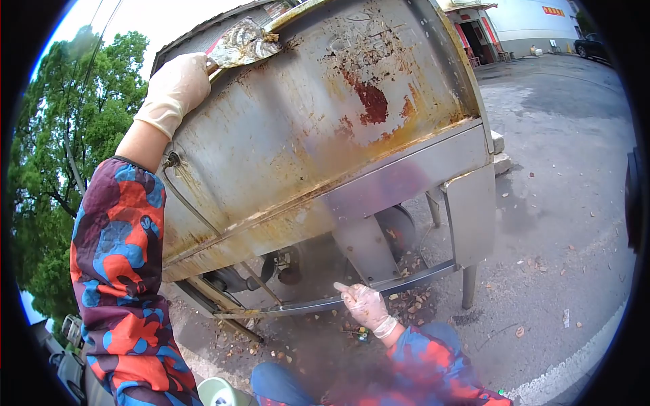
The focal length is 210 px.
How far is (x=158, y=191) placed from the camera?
0.161 meters

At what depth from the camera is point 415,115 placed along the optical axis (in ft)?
1.065

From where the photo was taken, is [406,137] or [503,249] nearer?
[406,137]

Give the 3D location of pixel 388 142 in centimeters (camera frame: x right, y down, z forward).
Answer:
(11.8, -10.9, 35.8)

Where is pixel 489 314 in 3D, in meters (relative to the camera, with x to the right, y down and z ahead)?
(0.702, 0.484, 0.570)

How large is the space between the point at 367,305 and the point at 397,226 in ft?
0.667

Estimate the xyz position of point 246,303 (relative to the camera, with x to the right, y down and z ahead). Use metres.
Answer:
(-0.641, 0.833, 1.463)

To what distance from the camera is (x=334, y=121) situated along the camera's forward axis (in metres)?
0.352

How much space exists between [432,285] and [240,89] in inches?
43.04

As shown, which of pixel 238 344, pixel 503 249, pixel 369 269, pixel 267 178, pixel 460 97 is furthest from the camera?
pixel 238 344

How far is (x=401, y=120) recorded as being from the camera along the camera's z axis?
1.091ft

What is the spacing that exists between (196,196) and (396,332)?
578mm

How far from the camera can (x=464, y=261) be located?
1.452ft

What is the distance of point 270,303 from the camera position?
136.1cm

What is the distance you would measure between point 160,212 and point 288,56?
0.316m

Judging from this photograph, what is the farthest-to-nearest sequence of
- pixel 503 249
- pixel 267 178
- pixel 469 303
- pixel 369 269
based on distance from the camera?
pixel 503 249, pixel 469 303, pixel 369 269, pixel 267 178

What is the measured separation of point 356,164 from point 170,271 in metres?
0.824

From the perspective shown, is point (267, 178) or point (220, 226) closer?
point (267, 178)

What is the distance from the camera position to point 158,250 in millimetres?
178

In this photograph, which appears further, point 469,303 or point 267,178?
point 469,303

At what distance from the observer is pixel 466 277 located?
21.61 inches

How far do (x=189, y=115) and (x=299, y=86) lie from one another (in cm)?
26.2

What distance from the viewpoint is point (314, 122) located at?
1.174ft
